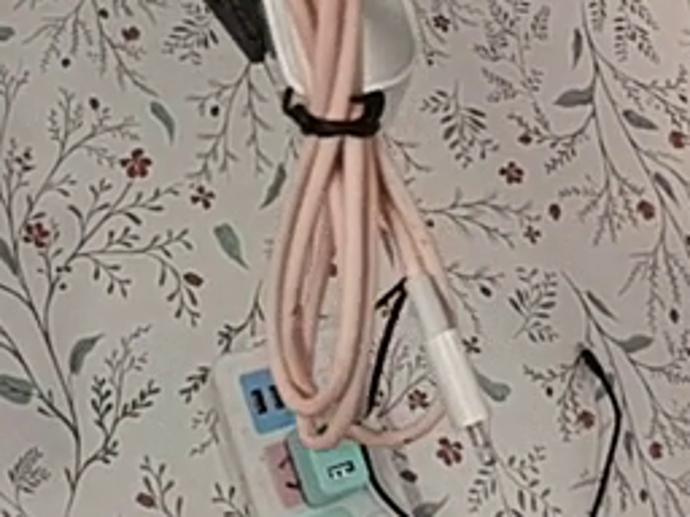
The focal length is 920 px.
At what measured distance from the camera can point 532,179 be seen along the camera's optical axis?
0.621 meters

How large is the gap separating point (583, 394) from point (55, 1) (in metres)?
0.433

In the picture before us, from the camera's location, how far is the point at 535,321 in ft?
1.901

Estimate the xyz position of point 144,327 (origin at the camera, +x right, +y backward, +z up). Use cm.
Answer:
(-11.4, -51.7, -4.1)

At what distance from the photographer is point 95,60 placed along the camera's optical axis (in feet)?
1.890

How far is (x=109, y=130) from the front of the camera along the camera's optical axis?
56.0 centimetres

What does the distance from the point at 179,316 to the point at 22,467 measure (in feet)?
0.412

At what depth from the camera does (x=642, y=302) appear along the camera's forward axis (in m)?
0.604

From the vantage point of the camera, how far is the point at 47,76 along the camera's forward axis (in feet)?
1.848

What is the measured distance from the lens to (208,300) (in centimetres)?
53.3

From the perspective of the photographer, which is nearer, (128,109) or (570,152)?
(128,109)

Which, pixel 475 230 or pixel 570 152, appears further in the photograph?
pixel 570 152

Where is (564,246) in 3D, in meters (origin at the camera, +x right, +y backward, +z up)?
(0.147, -0.606, 0.006)

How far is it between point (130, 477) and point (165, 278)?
0.120 metres

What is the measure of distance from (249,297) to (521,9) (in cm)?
32.0

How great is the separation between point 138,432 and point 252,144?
198mm

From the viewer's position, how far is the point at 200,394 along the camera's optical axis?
51.1 cm

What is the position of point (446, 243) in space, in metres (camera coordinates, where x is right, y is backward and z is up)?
(0.064, -0.585, 0.009)

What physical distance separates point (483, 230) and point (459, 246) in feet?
0.071

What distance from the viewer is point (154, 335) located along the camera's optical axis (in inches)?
20.36
